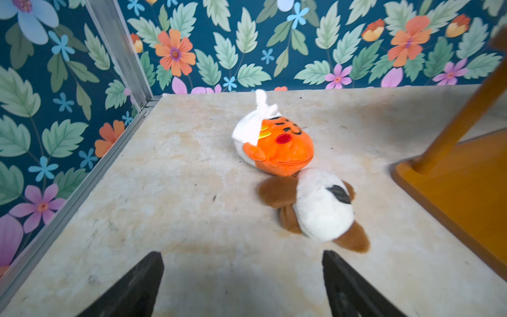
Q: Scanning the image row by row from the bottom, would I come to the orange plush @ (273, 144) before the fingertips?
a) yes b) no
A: b
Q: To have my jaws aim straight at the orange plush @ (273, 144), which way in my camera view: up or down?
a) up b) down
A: a
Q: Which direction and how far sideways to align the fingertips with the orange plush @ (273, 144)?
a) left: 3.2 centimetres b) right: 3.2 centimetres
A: b
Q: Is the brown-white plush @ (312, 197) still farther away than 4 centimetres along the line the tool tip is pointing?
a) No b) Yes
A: b
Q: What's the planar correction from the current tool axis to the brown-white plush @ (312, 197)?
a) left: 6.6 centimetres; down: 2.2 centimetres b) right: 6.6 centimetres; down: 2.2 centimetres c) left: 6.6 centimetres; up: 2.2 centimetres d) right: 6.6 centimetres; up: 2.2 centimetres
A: b
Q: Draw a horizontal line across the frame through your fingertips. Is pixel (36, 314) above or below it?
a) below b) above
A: a
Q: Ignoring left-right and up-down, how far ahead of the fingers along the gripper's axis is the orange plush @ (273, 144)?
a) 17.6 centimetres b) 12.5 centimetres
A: b
